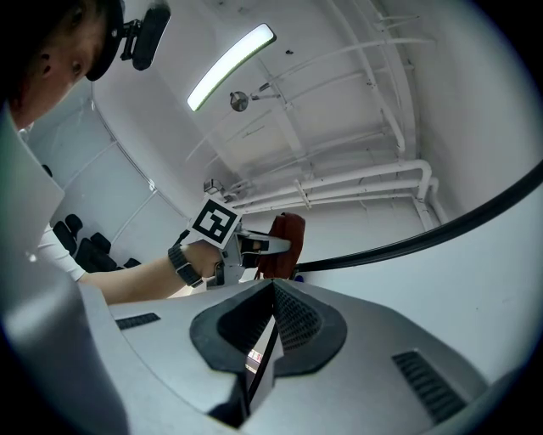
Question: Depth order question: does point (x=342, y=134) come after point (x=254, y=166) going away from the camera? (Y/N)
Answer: N

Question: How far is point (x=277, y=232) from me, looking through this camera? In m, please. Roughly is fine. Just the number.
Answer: 0.3

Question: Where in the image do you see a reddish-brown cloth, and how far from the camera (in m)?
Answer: (x=288, y=228), 0.3m

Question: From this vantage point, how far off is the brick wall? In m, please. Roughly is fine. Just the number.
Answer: not visible

